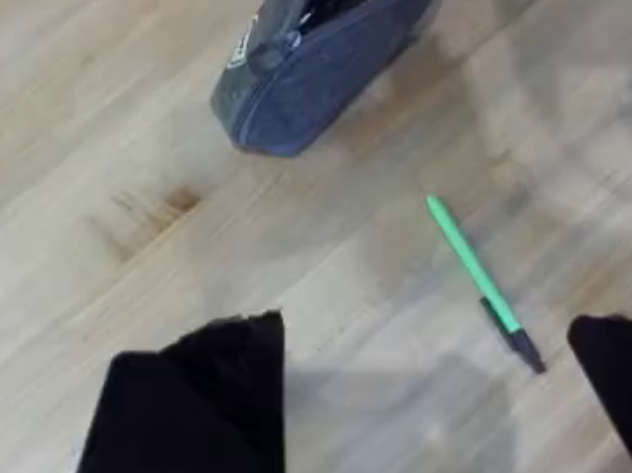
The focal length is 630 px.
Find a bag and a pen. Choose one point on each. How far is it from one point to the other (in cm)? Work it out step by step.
Bag: pixel (334, 25), depth ≈ 38.7 cm
Pen: pixel (494, 302), depth ≈ 43.9 cm
Offset across the image ≈ 20.8 cm
Depth offset = 43.9 - 38.7 = 5.2 cm
Straight-line distance = sqrt(offset across the image^2 + depth offset^2) = sqrt(20.8^2 + 5.2^2) = 21.4 cm
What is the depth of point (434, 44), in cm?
48.5
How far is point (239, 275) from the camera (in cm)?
44.9
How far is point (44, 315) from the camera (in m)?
0.443
